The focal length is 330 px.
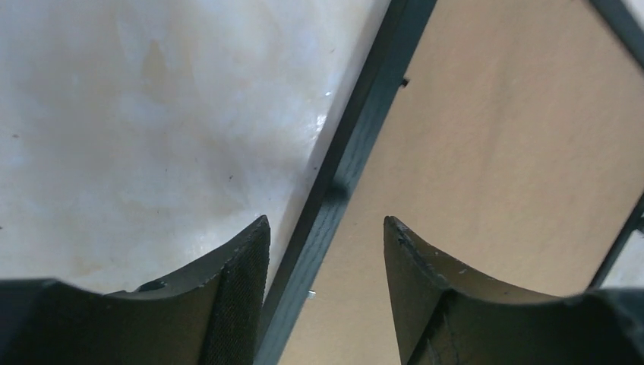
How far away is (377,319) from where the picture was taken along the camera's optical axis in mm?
224

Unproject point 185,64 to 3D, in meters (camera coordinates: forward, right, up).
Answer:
(0.132, -0.057, 0.048)

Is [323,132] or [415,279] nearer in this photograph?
[415,279]

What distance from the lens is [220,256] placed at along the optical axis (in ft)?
0.32

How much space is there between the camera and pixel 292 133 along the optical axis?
159 millimetres

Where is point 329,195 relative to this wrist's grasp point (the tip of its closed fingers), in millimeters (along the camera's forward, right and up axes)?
(24, 1, 12)

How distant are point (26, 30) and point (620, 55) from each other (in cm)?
35.7

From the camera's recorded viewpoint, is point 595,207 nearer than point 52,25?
No

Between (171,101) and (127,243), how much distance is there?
65 millimetres

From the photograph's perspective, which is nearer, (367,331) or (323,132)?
(323,132)

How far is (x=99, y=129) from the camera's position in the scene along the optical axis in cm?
12.6

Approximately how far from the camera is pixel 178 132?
0.14m

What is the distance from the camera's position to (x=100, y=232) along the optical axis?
13.7cm

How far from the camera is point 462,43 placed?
184 mm

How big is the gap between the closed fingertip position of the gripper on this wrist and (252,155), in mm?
48

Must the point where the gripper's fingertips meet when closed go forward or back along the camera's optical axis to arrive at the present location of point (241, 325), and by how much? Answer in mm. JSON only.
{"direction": "back", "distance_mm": 52}

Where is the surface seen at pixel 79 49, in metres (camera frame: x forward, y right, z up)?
(0.117, -0.089, 0.048)

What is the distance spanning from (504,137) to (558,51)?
0.223ft

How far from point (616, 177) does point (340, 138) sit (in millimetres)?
296

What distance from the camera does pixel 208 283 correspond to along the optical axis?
0.08 m

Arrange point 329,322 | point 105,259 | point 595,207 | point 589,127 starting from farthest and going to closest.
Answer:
point 595,207 > point 589,127 > point 329,322 > point 105,259

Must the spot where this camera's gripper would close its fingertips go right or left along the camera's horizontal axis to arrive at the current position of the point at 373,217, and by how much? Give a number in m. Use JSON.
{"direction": "right", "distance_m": 0.027}

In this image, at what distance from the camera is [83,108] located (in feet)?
0.40

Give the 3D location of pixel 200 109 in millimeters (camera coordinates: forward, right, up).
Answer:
(139, -54, 31)

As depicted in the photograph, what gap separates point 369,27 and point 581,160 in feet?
0.75

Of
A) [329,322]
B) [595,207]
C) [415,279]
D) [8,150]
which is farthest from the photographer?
[595,207]

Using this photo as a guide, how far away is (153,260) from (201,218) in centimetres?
2.9
